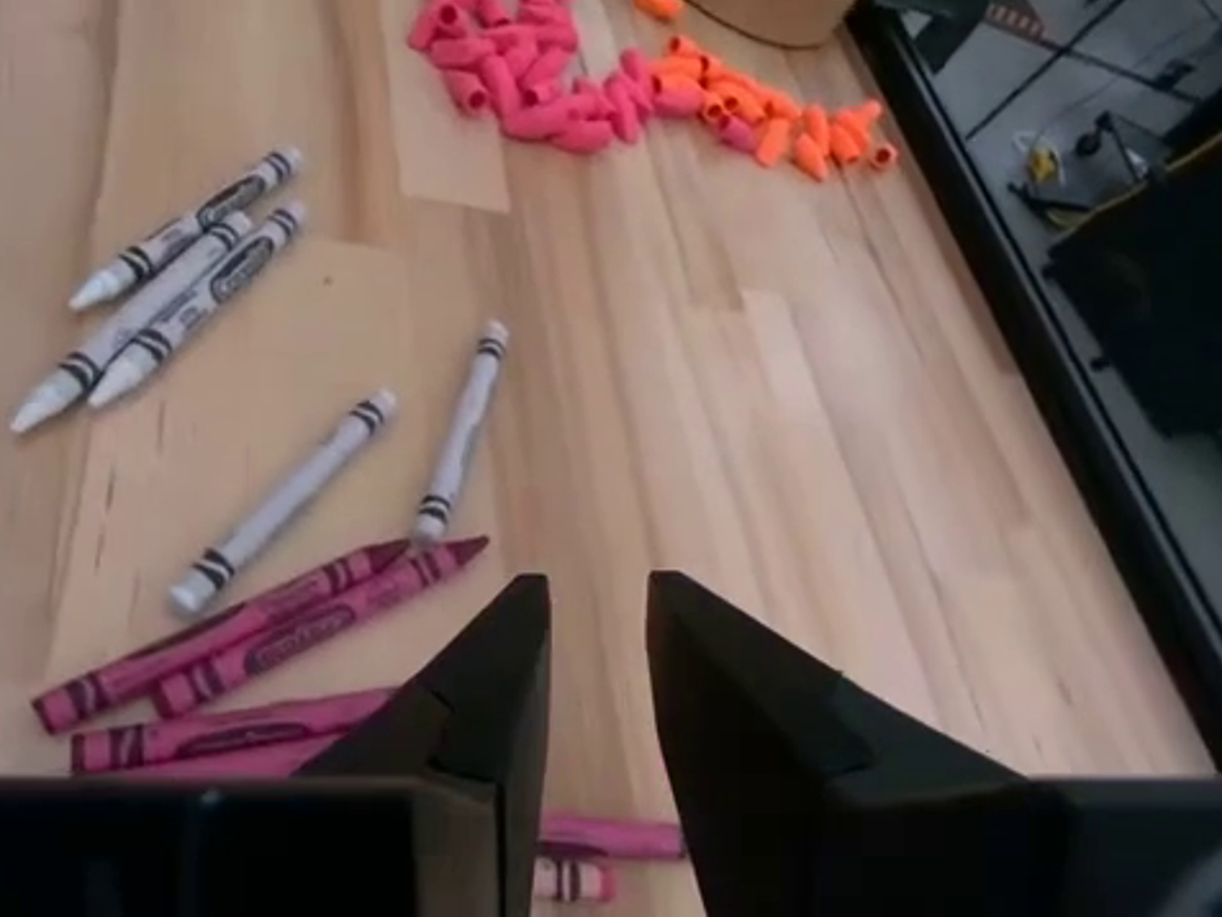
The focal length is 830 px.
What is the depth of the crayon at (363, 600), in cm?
20.2
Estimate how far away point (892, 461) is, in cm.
32.1
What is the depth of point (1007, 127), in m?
2.608
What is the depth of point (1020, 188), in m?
2.414
